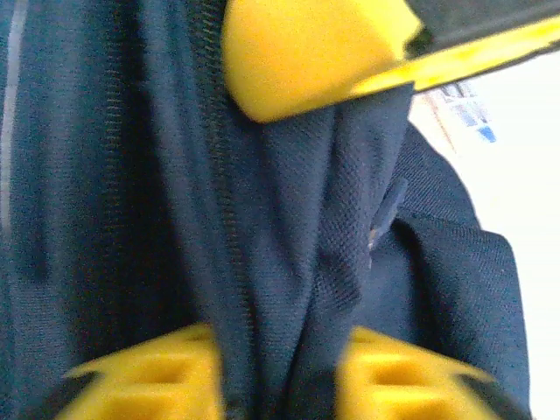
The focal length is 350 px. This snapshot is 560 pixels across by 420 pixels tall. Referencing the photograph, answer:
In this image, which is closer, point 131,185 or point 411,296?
point 131,185

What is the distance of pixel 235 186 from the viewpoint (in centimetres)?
8.0

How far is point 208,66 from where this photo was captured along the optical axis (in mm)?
74

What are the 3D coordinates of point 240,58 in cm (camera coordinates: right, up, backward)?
(-0.6, 2.9, -6.5)

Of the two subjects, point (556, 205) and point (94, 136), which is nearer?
point (94, 136)

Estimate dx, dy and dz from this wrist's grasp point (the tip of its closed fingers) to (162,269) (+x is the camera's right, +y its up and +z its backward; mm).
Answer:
(-33, 18, -5)

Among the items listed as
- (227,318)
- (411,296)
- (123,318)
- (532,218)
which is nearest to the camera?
(227,318)

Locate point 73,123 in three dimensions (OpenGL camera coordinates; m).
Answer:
(-0.050, 0.022, -0.086)

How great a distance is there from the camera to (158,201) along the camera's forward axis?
96 millimetres

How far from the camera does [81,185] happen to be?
0.287 feet

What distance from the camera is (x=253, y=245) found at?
0.260 feet

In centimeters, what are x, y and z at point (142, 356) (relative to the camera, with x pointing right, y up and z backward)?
(-2.7, -3.0, -7.1)

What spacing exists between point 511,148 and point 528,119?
3.6cm

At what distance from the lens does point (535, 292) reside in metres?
0.240

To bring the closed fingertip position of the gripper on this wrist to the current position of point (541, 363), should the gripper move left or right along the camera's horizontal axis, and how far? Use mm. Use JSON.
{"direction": "right", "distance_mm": 175}

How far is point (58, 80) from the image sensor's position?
0.276 feet

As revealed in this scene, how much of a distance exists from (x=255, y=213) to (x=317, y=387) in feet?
0.132

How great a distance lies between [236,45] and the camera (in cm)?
6.3

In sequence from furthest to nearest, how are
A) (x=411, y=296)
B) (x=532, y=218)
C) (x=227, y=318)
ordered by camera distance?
(x=532, y=218)
(x=411, y=296)
(x=227, y=318)

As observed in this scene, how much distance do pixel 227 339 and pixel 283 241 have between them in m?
0.025

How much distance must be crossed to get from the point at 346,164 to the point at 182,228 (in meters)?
0.040

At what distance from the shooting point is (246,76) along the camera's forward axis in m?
0.066

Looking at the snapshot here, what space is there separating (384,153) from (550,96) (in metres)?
0.319

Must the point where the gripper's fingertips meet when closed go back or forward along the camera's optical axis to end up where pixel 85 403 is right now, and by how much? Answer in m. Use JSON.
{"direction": "back", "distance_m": 0.038}

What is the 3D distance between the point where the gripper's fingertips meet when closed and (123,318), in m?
0.044

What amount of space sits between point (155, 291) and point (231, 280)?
3.4cm

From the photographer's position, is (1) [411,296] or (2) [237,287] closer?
(2) [237,287]
